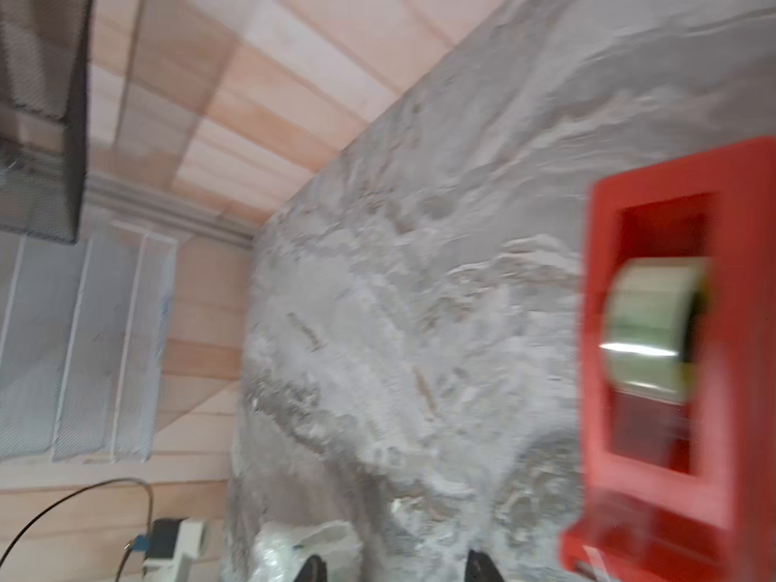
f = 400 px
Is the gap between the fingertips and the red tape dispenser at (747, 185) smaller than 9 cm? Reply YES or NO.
NO
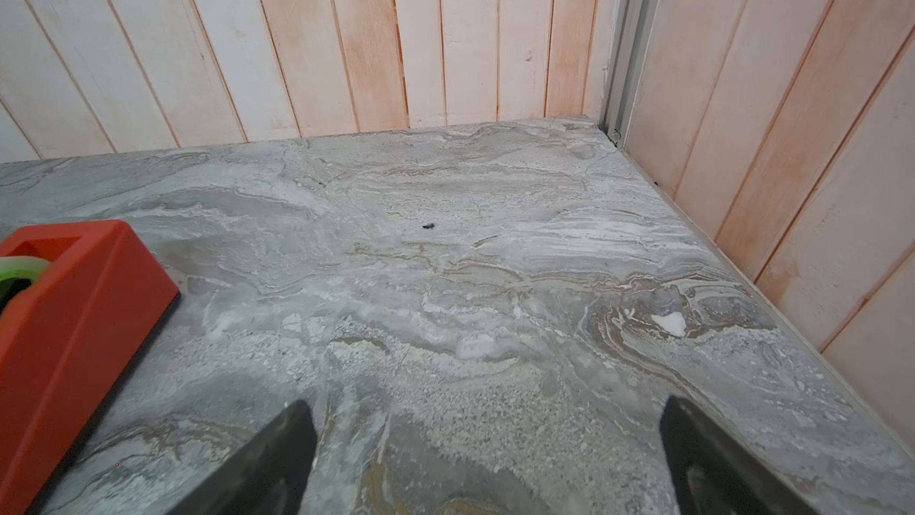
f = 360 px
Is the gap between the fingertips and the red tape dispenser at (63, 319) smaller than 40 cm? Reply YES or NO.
YES
